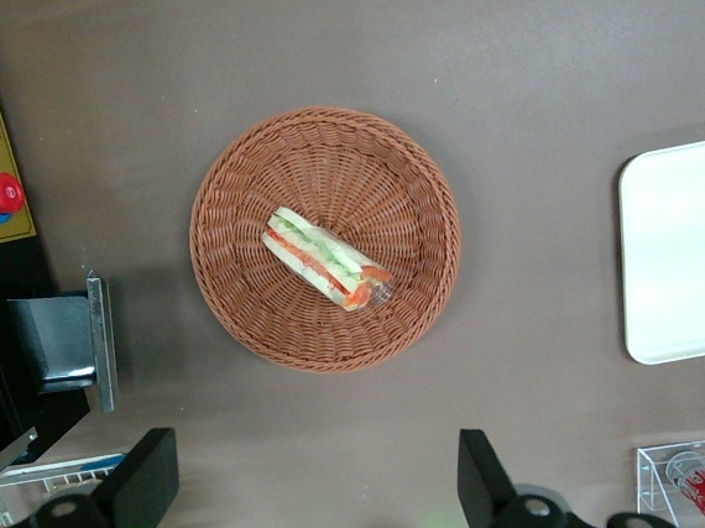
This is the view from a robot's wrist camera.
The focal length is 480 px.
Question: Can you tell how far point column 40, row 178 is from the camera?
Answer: 22.2 in

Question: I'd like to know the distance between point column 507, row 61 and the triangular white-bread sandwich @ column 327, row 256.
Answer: 11.5 in

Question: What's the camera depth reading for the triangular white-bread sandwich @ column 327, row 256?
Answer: 18.8 in

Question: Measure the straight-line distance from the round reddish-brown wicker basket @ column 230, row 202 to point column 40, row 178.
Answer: 9.1 in

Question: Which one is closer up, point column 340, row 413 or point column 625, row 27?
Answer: Point column 625, row 27

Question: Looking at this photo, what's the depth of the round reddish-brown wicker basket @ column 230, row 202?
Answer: 21.3 in

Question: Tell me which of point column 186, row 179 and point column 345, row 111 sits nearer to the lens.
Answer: Point column 345, row 111

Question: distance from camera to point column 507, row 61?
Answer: 20.7 in

